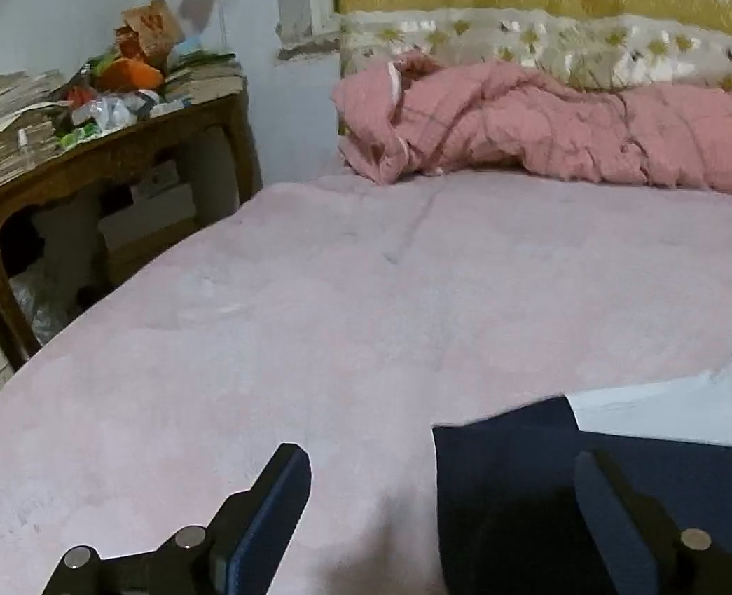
how far away is the spot at pixel (x=129, y=186) from the camera in this shot
[1] 1.213 m
[2] 2.535 m
Answer: 1
The spot at pixel (x=282, y=362) — depth?
[1] 0.340 m
[2] 0.660 m
[3] 1.282 m
Answer: 1
Can you estimate how far the spot at pixel (x=635, y=359) is from the spot at pixel (x=282, y=362)?
[1] 0.196 m
[2] 0.547 m
[3] 0.276 m
[4] 0.389 m
Answer: 3
